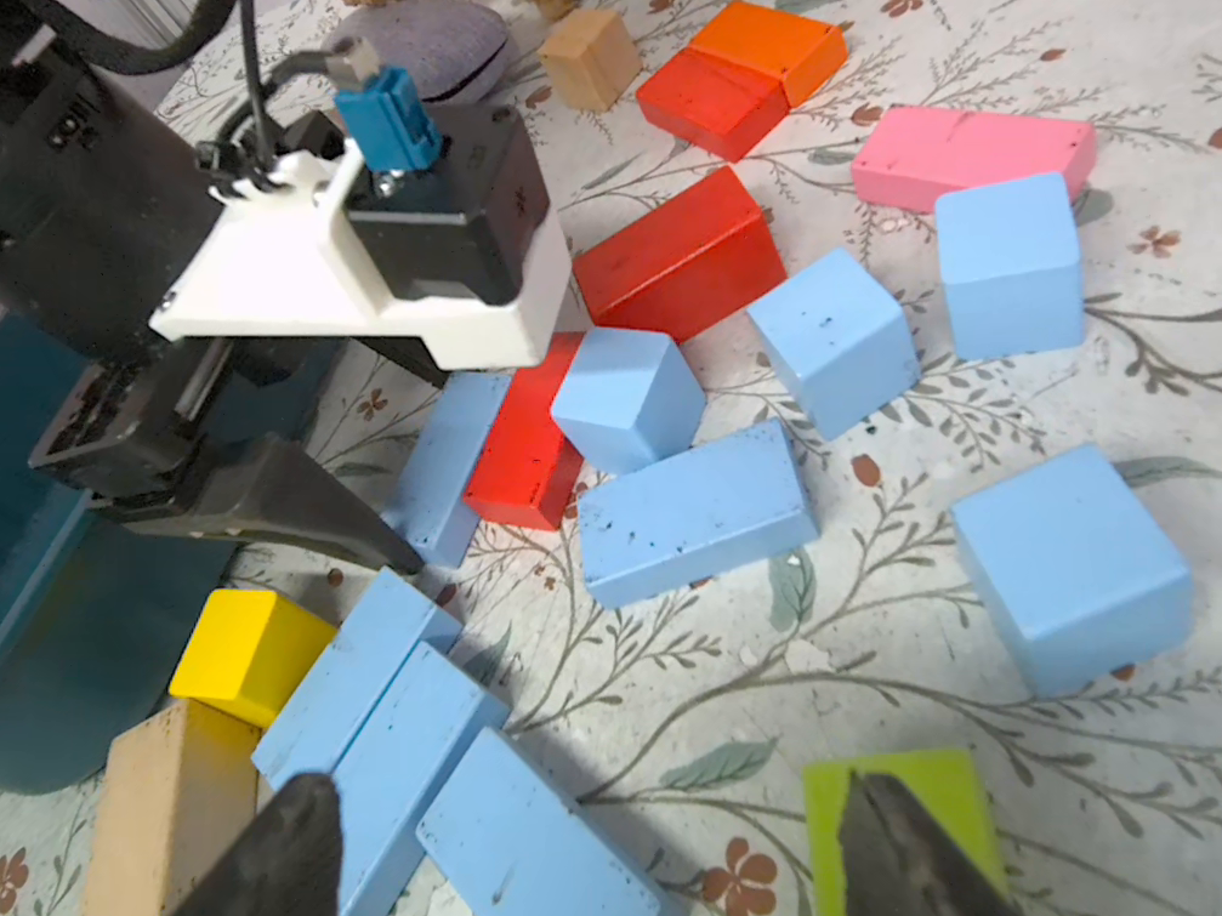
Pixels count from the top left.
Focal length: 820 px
### To swap the green block seen at <954, 792> and the yellow cube seen at <257, 641>, which way should someone at the camera slide the yellow cube seen at <257, 641>, left or right? Format: JSON
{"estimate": "right"}

### Is it accurate to tell a viewer of this photo that the green block seen at <954, 792> sits on the right side of the yellow cube seen at <257, 641>? Format: JSON
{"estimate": "yes"}

### Does the yellow cube seen at <257, 641> fail to be nearer the lens than the green block seen at <954, 792>? Format: JSON
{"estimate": "yes"}

